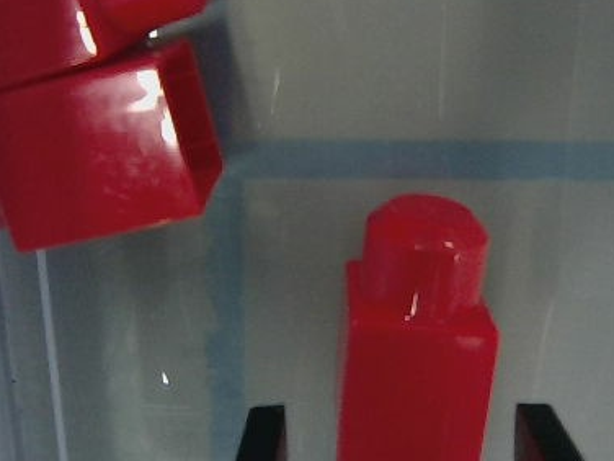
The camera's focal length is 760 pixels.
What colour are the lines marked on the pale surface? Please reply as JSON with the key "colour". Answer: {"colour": "blue"}
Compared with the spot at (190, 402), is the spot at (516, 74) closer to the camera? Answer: yes
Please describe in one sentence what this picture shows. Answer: The picture shows glossy red toy blocks on a pale surface marked with blue lines, with the dark tips of a gripper visible at the bottom edge.
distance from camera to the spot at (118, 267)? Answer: ~183 millimeters
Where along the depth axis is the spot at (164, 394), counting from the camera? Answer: ~195 millimeters
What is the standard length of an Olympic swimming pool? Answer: 50 metres.
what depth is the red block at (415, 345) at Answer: ~148 millimeters
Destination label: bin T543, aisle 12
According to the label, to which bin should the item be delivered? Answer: The item should be delivered to bin T543.
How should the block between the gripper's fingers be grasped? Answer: Gently, by its opposite sides.
